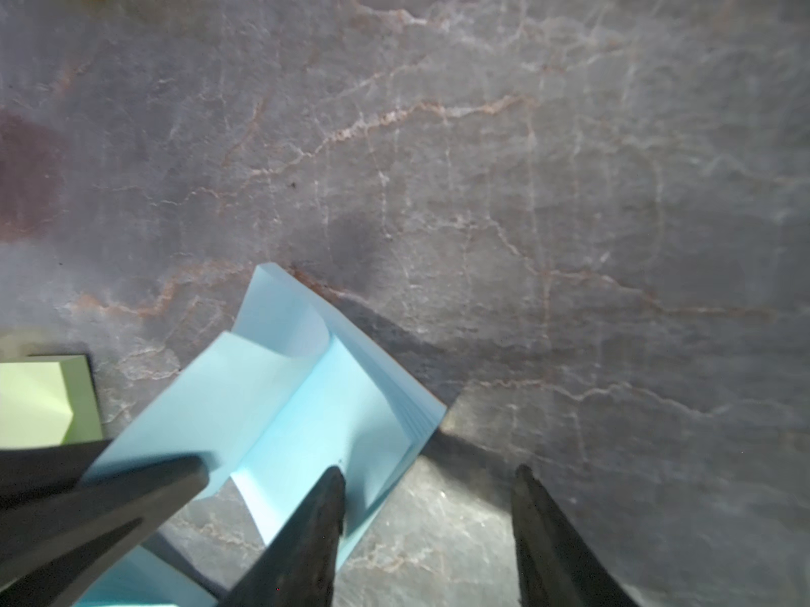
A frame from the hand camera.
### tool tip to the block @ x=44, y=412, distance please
8.3 inches

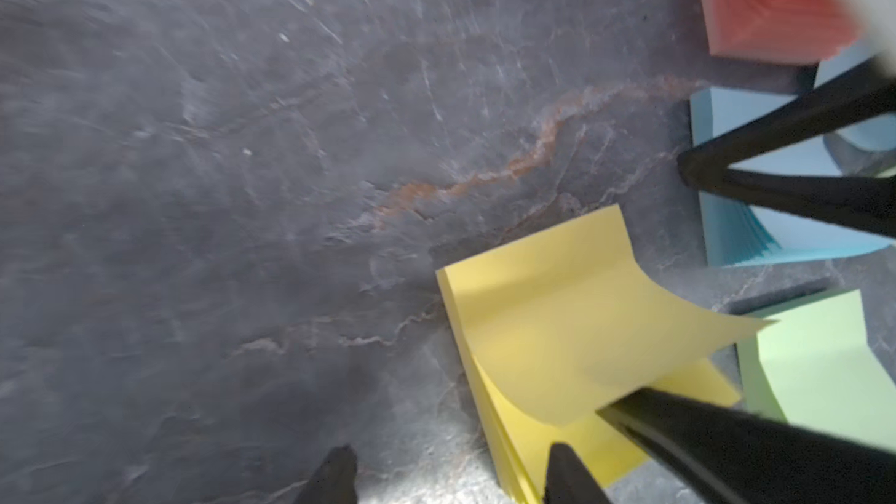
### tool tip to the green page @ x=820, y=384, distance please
7.3 inches

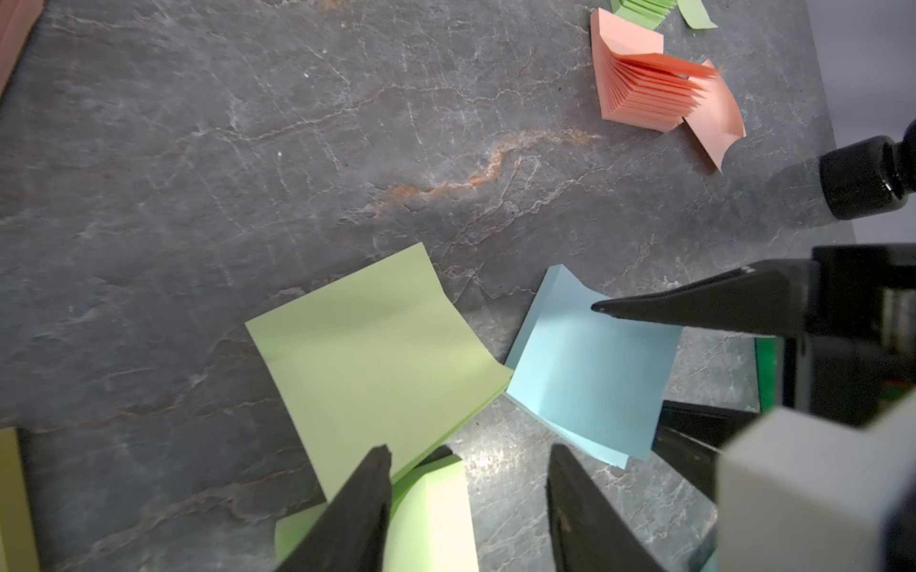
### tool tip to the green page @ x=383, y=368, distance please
1.9 inches

